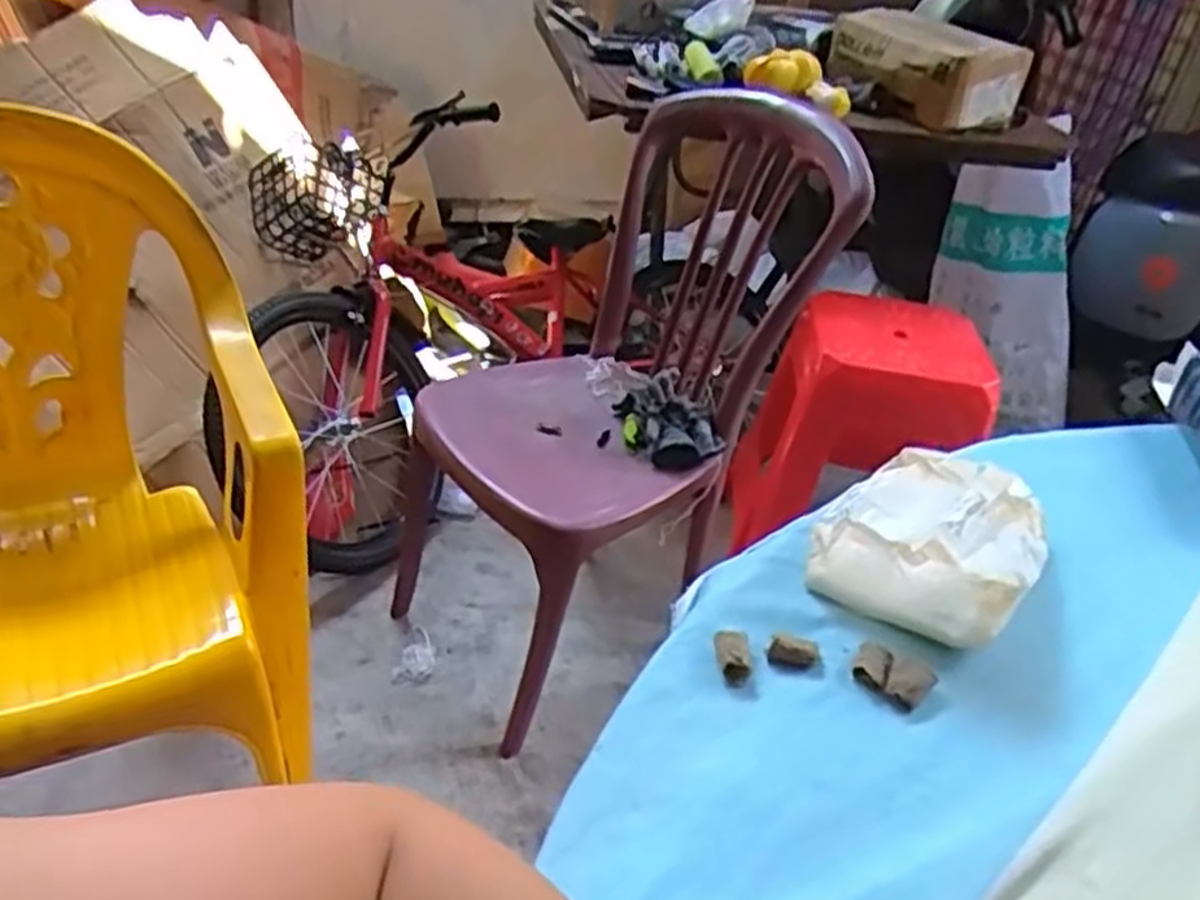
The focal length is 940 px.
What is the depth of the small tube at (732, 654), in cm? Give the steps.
Edge pixels: (726, 630), (739, 685)
Actual span ≈ 2.8 cm
Span in pixels = √((739 - 726)² + (685 - 630)²) = 57 px
Distance = focal length · actual span / span in pixels = 940 · 2.8 / 57 = 46.2 cm
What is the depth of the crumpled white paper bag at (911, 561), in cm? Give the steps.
Edge pixels: (829, 505), (1038, 579)
Actual span ≈ 12.4 cm
Span in pixels = √((1038 - 829)² + (579 - 505)²) = 222 px
Distance = focal length · actual span / span in pixels = 940 · 12.4 / 222 = 52.5 cm
